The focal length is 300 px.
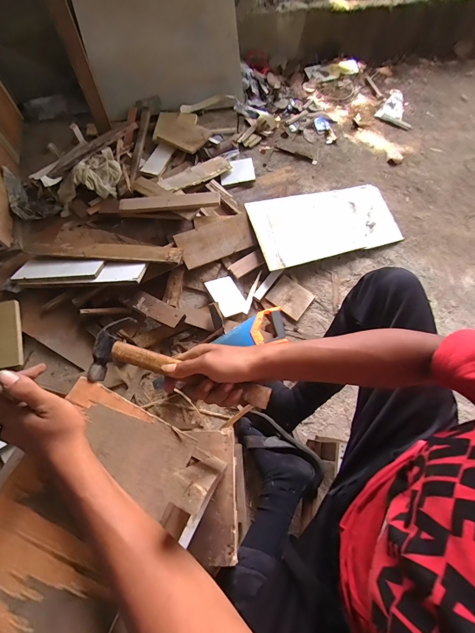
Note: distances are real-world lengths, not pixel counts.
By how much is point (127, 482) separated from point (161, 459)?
0.046 m

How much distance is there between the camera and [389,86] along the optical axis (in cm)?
140.2

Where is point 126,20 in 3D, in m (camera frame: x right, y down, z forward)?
(-0.490, -1.306, 1.307)

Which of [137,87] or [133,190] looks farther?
[137,87]

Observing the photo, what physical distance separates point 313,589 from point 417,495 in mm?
292

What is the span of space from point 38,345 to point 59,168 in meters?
0.601

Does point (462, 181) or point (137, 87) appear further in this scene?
point (137, 87)

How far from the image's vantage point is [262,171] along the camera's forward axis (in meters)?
1.236

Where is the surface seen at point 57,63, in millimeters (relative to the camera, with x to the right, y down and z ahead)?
(-722, -1018, 1190)

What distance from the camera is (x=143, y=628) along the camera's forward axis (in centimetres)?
24.2

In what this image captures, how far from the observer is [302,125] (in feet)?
4.366

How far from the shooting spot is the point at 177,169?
1183mm

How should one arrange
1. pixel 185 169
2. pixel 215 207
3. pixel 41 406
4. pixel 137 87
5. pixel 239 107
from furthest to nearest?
1. pixel 137 87
2. pixel 239 107
3. pixel 185 169
4. pixel 215 207
5. pixel 41 406

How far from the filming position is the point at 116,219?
1093mm

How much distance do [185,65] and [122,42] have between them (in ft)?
1.010

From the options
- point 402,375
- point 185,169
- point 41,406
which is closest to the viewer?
point 41,406

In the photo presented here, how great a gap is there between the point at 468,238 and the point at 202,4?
4.544 ft

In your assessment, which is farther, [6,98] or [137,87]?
[137,87]

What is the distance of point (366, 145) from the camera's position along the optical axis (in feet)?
4.311

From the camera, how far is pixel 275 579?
0.558m

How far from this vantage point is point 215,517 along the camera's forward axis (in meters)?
0.552

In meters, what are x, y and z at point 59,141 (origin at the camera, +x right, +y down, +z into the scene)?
(-0.838, -0.827, 1.396)

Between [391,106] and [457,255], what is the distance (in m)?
0.806
